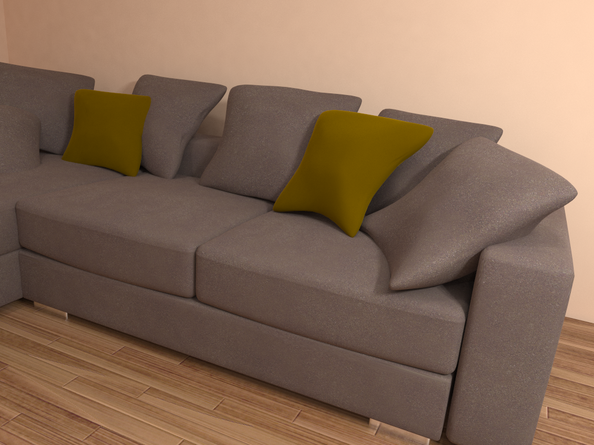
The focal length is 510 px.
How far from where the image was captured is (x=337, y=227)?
222cm

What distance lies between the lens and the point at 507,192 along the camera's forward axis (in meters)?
1.59

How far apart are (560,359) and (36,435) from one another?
7.32 feet

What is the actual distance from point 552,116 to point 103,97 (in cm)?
253

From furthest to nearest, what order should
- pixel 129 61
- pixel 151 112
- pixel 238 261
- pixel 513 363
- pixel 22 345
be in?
pixel 129 61 → pixel 151 112 → pixel 22 345 → pixel 238 261 → pixel 513 363

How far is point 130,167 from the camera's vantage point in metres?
2.96

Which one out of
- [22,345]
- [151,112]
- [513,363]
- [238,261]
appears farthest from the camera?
[151,112]

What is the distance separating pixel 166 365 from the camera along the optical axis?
7.08 ft

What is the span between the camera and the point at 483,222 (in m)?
1.57

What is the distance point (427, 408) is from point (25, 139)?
8.22 ft

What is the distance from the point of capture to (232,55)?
10.9ft

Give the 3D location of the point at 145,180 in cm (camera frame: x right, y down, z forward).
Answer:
(-84, -23, 285)

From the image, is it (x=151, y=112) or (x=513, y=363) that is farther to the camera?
(x=151, y=112)

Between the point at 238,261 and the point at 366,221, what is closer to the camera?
the point at 238,261

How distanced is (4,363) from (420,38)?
255cm

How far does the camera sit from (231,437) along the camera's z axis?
1.78 m

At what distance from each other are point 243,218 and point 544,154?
1.62m

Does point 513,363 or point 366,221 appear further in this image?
point 366,221

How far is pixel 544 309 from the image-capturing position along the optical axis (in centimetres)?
150

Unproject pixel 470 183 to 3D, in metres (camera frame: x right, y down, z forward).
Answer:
(0.58, -0.13, 1.70)

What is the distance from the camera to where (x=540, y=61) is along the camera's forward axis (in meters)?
2.61

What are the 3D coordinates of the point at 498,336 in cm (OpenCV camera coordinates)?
(62, 35, 157)

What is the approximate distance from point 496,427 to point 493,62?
1.87m
